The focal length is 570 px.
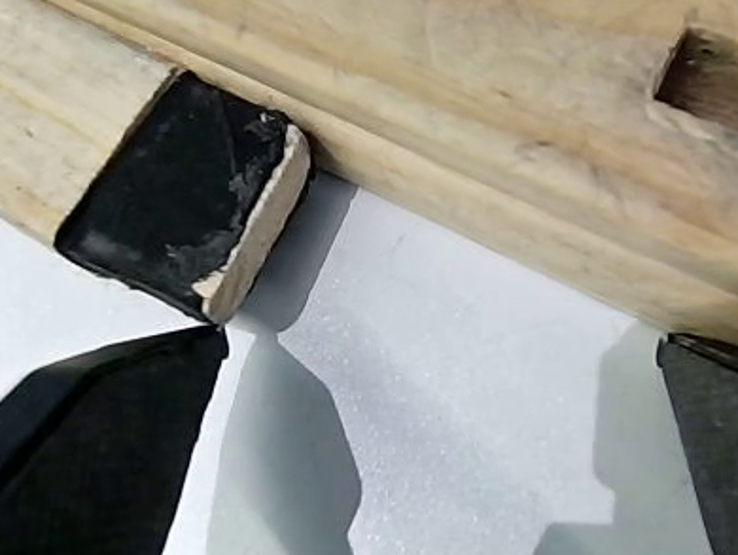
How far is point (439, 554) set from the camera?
3.68 inches

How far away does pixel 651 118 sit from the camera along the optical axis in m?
0.072

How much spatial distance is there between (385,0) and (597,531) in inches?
3.58

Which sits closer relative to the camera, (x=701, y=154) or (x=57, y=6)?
(x=701, y=154)

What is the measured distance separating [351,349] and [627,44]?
6.9cm

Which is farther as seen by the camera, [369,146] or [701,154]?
[369,146]

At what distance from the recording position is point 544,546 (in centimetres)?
9.0

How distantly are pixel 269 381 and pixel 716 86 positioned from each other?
0.091m

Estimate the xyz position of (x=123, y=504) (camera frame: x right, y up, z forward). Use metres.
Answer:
(-0.030, -0.029, 0.076)

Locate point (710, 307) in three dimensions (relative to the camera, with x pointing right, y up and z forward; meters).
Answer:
(0.046, -0.004, 0.072)

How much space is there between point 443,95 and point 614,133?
0.025 meters

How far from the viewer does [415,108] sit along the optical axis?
0.085 metres

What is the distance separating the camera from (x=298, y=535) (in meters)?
0.100

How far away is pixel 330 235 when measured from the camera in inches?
4.68

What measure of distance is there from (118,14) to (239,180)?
0.116ft

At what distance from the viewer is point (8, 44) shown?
118 mm

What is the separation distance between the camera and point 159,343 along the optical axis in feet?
0.288

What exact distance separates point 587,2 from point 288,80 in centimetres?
4.7

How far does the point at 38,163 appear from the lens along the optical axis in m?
0.107

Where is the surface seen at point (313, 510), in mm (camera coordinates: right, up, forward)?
(-10, -41, 101)

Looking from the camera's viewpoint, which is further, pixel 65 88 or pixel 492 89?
pixel 65 88
